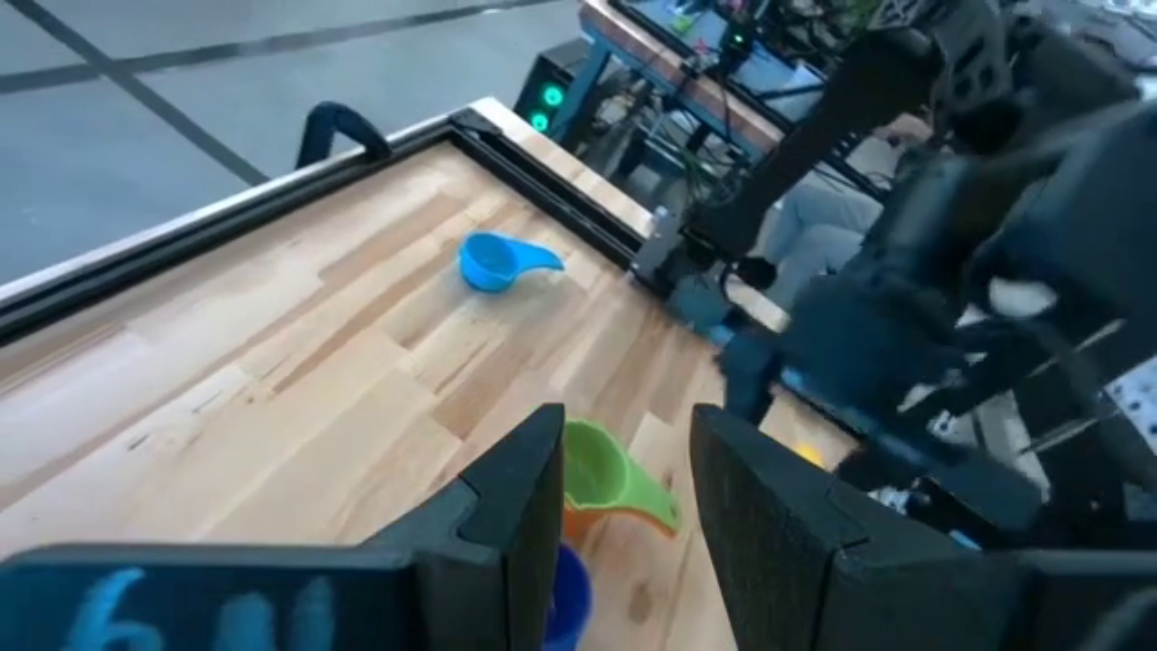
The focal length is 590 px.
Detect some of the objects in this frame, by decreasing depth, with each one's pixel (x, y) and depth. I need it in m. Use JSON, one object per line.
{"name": "dark blue measuring cup", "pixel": [489, 261], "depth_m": 0.643}
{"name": "green measuring cup", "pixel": [601, 478], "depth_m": 0.510}

